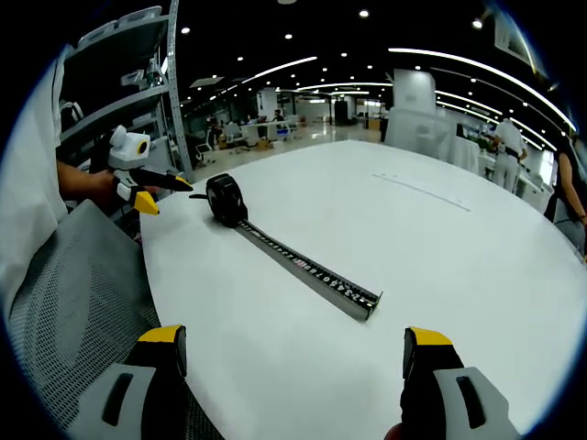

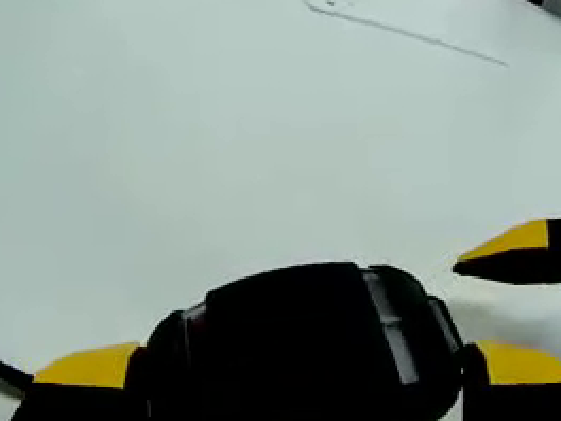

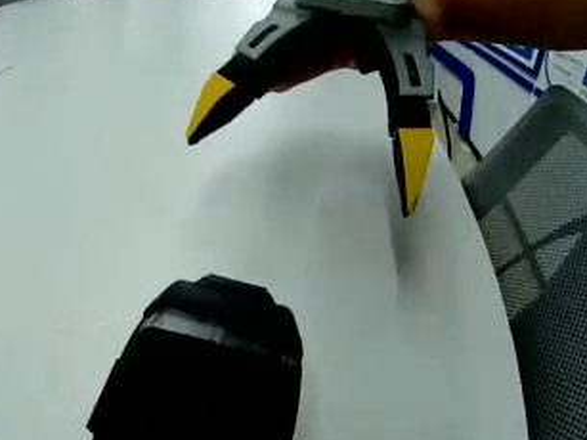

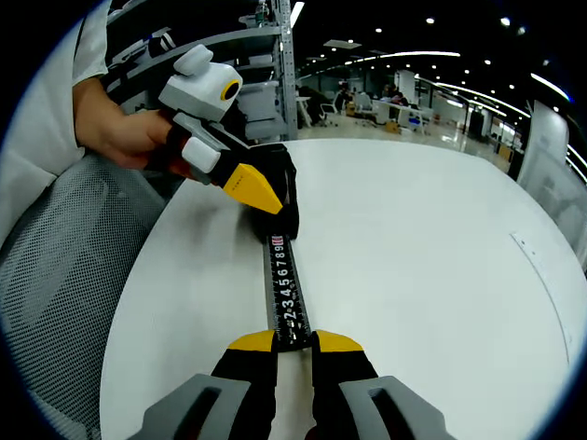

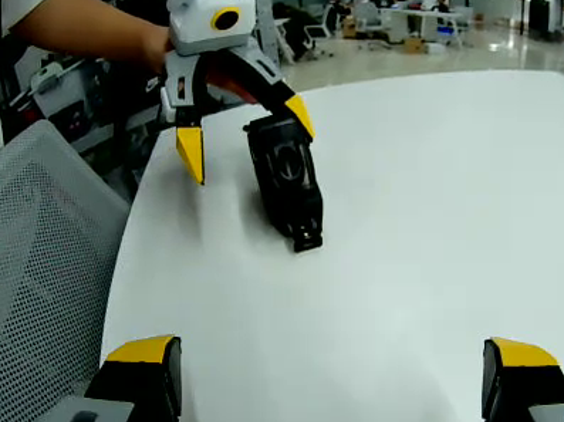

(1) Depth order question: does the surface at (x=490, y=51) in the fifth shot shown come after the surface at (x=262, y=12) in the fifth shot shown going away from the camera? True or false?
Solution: true
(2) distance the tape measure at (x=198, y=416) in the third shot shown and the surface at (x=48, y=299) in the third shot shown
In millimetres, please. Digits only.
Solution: 154
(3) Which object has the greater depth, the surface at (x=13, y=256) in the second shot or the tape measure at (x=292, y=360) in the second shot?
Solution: surface at (x=13, y=256) in the second shot
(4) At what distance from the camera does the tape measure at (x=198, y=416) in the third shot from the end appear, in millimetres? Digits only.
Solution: 71
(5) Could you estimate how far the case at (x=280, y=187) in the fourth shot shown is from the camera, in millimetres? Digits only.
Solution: 185
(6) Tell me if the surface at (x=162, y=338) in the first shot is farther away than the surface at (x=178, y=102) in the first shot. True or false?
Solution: false
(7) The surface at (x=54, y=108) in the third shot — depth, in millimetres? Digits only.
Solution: 357
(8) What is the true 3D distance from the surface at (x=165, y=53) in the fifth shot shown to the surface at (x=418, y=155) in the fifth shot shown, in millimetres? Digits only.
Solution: 301
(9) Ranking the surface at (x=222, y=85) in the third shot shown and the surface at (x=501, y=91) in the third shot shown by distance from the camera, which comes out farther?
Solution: surface at (x=501, y=91) in the third shot shown
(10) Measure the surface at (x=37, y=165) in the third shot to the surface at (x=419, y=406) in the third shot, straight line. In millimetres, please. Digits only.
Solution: 313
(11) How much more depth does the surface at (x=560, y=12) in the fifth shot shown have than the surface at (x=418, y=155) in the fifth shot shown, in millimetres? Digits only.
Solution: 2318
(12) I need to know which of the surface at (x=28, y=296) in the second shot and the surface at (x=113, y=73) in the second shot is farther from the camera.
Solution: surface at (x=113, y=73) in the second shot
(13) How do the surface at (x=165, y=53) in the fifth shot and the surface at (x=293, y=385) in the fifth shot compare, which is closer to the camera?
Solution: surface at (x=293, y=385) in the fifth shot
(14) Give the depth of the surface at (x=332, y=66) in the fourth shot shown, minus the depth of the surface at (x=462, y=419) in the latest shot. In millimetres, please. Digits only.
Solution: 4079
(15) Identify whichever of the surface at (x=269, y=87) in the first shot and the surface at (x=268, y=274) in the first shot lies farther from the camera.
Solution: surface at (x=269, y=87) in the first shot
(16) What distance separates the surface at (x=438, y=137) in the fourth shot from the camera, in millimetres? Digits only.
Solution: 3289
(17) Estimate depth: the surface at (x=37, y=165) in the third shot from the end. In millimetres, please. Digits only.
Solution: 269
